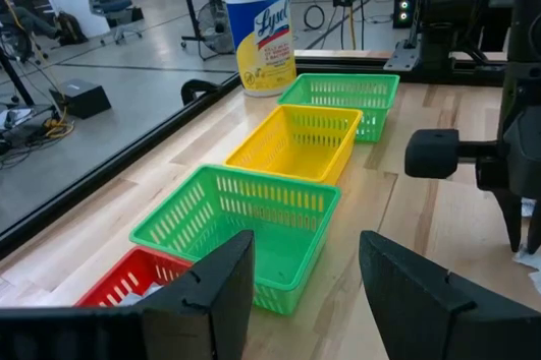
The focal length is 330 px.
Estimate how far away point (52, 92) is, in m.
2.979
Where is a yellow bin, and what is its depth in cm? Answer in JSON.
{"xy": [299, 146], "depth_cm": 45.1}
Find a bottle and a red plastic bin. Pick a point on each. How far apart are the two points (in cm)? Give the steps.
Bottle: at (260, 16), depth: about 53.0 cm
Red plastic bin: at (147, 265), depth: about 26.2 cm
Gap in the image plane: about 34.6 cm
Depth gap = 53.0 - 26.2 = 26.8 cm
Total distance = sqrt(gap in the image plane^2 + depth gap^2) = sqrt(34.6^2 + 26.8^2) = 43.8 cm
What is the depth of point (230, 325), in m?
0.076
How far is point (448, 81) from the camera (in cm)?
56.0
